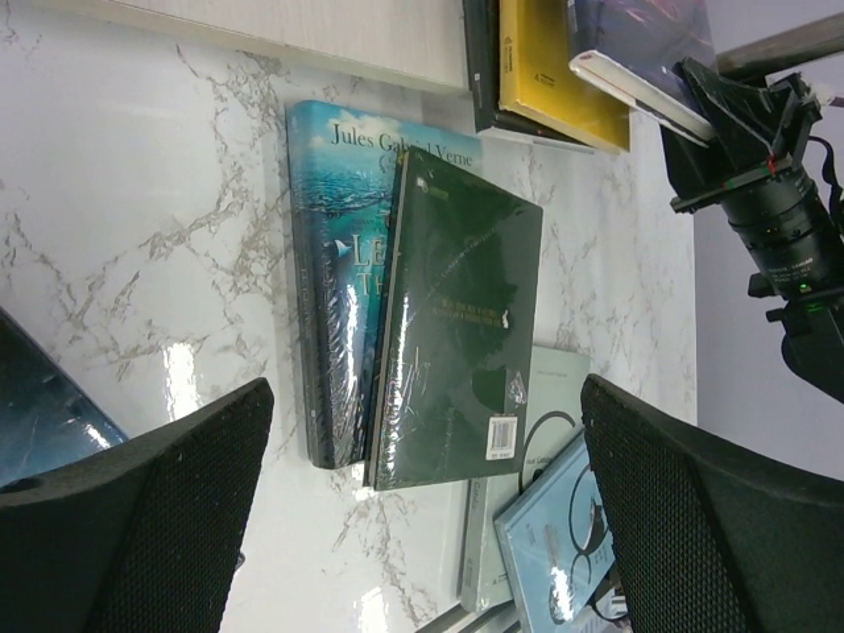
Taking the dark green book @ [452, 376] as the fixed target, in which direction, right or left, must the top book @ [628, 45] travel within the frame?
A: left B: right
Answer:
A
From the camera's point of view, does the top book @ [628, 45] need to move closer or farther to get to the blue book @ [555, 540]?
A: farther B: closer
Answer:
A
Down or up: in the picture, where is the top book @ [628, 45] compared with the dark green book @ [452, 376]?
A: down B: up
Answer:
B
State which way the blue book @ [555, 540] must move sideways for it to be horizontally centred in the photo.
A: right B: left
Answer:
B
Using the blue book @ [555, 540] as the anchor, which vertical direction in the image is the dark green book @ [452, 376]? Choose up or down.
A: down B: up
Answer:
B
